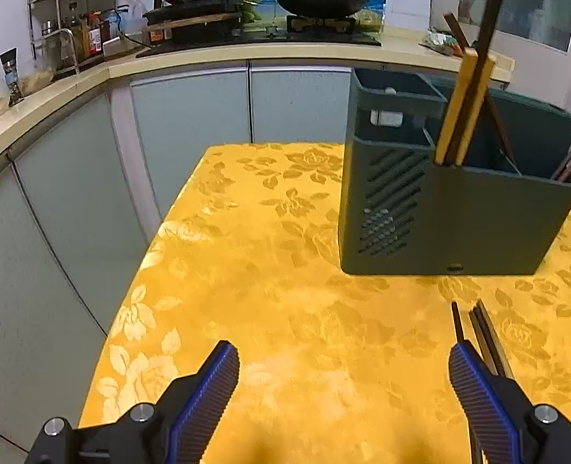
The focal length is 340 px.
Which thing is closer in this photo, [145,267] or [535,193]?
[535,193]

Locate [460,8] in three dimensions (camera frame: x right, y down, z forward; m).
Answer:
(0.678, -0.973, 1.035)

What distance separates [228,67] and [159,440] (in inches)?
36.72

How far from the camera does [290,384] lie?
0.213 metres

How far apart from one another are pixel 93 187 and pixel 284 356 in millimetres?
870

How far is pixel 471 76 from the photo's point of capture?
0.146 metres

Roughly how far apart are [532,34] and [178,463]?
1096mm

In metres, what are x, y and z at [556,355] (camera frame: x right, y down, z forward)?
(0.227, 0.103, 0.200)

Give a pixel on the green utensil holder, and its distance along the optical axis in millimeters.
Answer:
(451,215), 240 millimeters

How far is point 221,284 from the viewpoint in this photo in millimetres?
290

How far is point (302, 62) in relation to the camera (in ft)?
2.717

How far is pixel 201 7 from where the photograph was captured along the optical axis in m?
0.838

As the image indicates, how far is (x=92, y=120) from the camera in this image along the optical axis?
2.652 ft

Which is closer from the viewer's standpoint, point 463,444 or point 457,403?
point 463,444

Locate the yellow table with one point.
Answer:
(245, 248)

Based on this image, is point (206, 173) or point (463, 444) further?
point (206, 173)

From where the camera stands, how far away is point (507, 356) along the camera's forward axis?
0.210 m

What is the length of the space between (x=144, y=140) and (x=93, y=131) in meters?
0.190

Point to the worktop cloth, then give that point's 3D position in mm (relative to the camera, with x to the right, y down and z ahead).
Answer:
(288, 281), at (3, 43, 290)

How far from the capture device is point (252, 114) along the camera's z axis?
0.925 meters
